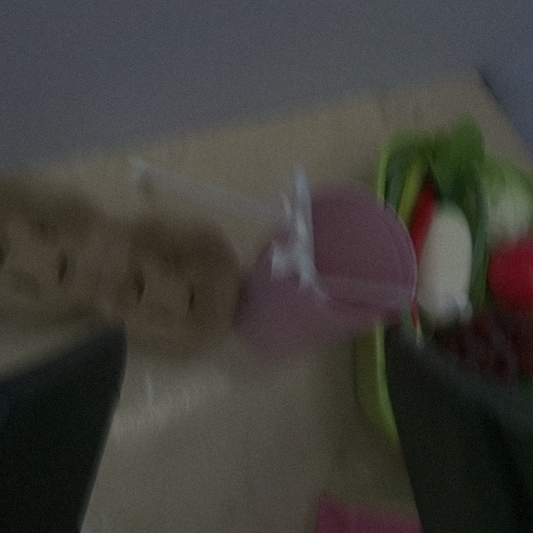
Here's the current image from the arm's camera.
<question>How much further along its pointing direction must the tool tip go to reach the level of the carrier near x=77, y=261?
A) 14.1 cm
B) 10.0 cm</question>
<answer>A</answer>
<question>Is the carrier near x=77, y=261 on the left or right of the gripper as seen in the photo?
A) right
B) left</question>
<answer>B</answer>
